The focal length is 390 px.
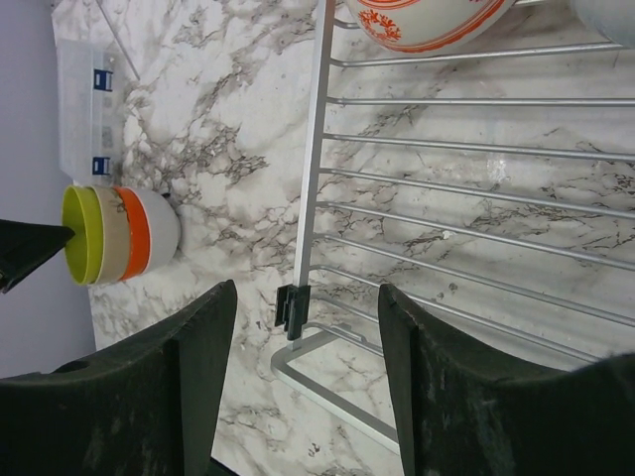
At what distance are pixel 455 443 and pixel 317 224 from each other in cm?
29.2

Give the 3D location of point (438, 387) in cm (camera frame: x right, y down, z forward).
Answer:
(2.2, 2.7, 7.2)

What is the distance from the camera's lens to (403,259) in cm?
25.7

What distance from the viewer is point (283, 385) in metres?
0.41

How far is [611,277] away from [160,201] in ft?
1.45

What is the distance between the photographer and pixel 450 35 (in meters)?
0.19

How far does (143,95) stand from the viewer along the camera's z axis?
20.47 inches

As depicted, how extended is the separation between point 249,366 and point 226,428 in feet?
0.38

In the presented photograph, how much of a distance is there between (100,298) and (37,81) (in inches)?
16.62

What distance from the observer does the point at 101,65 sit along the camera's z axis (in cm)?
51.7

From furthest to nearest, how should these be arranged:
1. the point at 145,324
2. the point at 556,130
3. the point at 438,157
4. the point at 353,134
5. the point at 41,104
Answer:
the point at 41,104
the point at 145,324
the point at 353,134
the point at 438,157
the point at 556,130

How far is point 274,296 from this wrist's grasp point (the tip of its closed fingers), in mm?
254

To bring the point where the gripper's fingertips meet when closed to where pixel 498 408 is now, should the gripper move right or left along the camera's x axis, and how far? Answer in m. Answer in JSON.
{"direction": "right", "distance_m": 0.028}

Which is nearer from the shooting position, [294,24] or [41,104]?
[294,24]

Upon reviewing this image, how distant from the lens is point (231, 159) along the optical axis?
413 millimetres

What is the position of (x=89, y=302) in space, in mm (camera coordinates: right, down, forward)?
(-478, 129, 799)

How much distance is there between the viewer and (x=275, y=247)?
38.6 cm

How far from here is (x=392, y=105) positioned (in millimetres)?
285

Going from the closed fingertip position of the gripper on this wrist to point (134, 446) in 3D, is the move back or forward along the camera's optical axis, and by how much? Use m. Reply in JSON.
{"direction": "back", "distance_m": 0.078}

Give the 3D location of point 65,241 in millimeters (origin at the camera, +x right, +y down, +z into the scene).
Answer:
(-284, 1, 429)

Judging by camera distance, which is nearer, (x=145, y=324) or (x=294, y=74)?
(x=294, y=74)

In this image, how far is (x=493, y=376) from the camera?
2.45 inches

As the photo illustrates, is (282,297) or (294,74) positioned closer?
(282,297)

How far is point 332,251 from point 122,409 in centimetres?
27.7

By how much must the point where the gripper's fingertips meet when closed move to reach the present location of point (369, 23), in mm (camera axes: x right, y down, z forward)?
(32, -136, 57)

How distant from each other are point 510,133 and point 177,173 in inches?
15.38

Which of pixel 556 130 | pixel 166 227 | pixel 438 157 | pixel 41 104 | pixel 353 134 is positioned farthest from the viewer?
pixel 41 104
